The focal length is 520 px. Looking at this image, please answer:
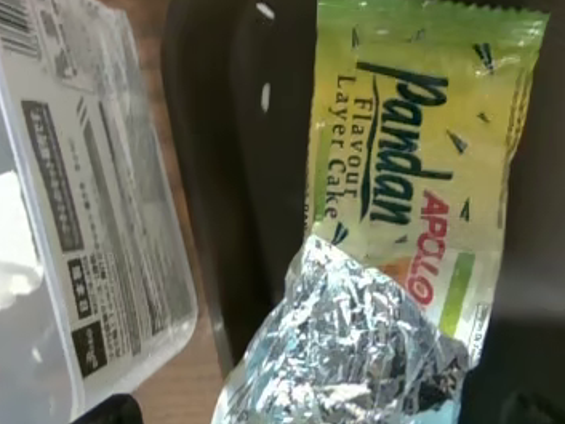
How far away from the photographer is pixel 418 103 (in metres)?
0.133

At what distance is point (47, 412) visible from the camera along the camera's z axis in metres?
0.086

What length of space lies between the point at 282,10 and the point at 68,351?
0.345 ft

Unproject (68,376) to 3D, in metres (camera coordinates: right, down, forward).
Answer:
(-0.038, 0.030, 0.095)

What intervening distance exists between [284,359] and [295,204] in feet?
0.167

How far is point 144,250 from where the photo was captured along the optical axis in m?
0.135

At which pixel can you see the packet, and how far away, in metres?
(423,140), 0.133 metres

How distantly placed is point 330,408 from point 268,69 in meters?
0.094

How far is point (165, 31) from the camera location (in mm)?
158

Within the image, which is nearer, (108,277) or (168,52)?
(108,277)

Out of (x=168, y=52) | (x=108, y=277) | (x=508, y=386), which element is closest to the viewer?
(x=108, y=277)

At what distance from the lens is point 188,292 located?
155 mm

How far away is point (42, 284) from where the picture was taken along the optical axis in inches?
3.74

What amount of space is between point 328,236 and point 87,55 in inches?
2.90

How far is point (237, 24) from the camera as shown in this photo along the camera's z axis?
15.3cm

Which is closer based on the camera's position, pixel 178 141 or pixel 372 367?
pixel 372 367

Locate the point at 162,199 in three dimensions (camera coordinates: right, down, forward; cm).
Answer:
(-3.4, -0.3, 15.1)

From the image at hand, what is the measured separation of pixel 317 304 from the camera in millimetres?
123
